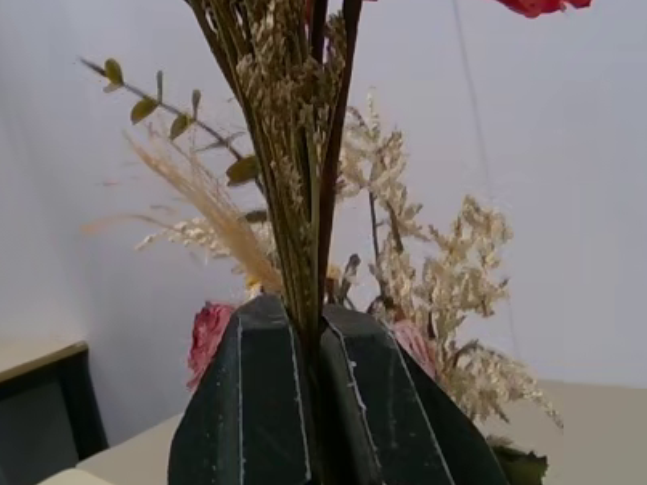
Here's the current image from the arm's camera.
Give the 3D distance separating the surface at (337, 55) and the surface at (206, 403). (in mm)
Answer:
55 millimetres
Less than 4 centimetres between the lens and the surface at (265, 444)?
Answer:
no
